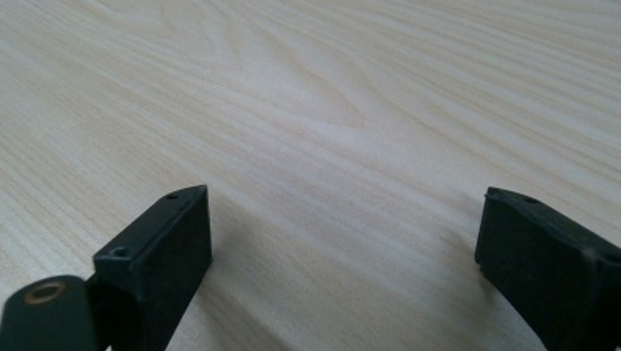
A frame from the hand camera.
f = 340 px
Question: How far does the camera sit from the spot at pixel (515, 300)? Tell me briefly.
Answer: In camera coordinates, the spot at pixel (515, 300) has a depth of 7.4cm.

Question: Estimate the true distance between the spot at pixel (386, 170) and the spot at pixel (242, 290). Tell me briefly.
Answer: The straight-line distance between the spot at pixel (386, 170) and the spot at pixel (242, 290) is 6.0cm.

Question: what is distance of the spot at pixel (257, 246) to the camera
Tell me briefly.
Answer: Relative to the camera, the spot at pixel (257, 246) sits at a depth of 10.3cm.

